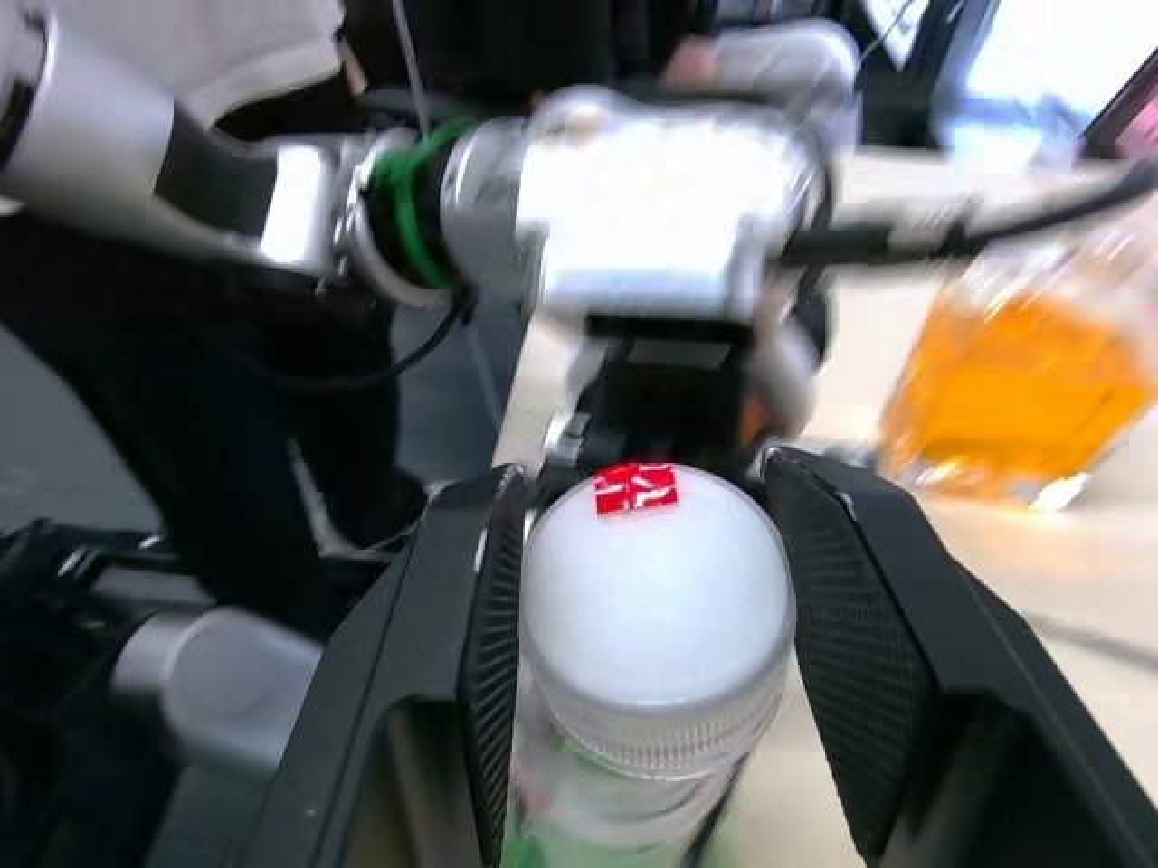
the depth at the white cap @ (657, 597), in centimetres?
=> 9
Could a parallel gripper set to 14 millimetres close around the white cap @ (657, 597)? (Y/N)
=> N.
